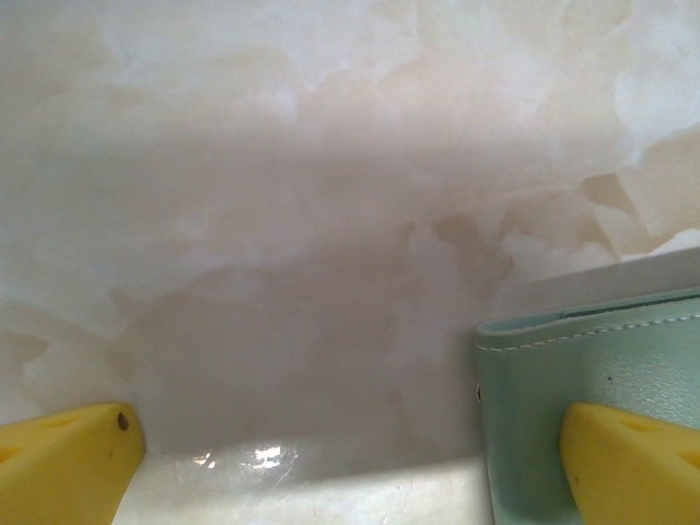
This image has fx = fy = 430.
* **pixel (461,105) distance from lens (metres):** 0.092
* **camera depth of the cover at (547,394) (metres):** 0.091
* **pixel (72,487) vs pixel (380,488) nearer:** pixel (72,487)
* **pixel (605,306) z-depth (metres):** 0.102
* **the cover at (547,394) / pixel (254,219) distance (metres):** 0.073
* **camera depth of pixel (584,205) (metres):** 0.099
* **pixel (254,219) distance to camera (metres):** 0.090
* **pixel (605,306) → pixel (380,488) length (metres):** 0.069
